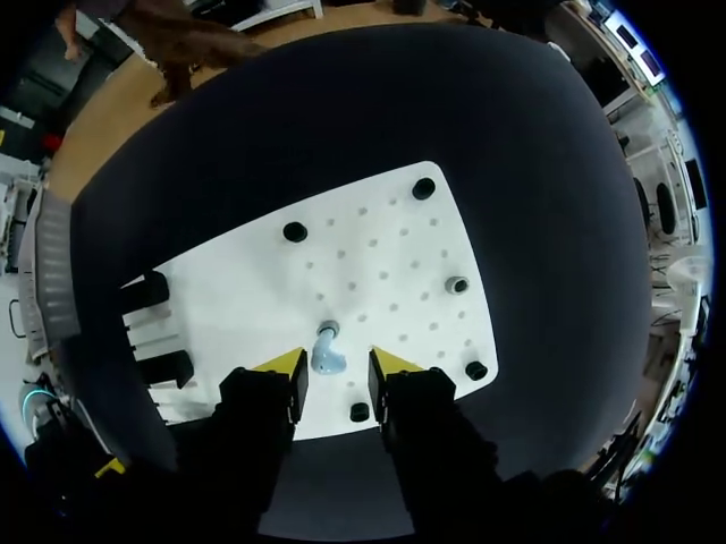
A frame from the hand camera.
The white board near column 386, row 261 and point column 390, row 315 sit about 3.3 centimeters from each other.
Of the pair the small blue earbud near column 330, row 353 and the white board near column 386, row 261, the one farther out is the white board.
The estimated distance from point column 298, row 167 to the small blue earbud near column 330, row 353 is 11.9 centimeters.
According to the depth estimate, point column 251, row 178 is 15.3 centimeters from the camera.
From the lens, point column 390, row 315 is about 14.0 centimeters away.
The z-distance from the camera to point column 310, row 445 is 14.5 centimeters.
